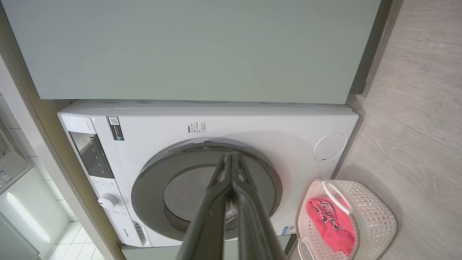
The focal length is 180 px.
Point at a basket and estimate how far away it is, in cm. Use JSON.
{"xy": [375, 217], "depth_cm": 43.0}
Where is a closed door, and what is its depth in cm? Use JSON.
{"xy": [185, 193], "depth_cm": 61.8}
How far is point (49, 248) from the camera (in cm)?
160.4
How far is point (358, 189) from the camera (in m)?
0.508
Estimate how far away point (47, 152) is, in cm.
47.0
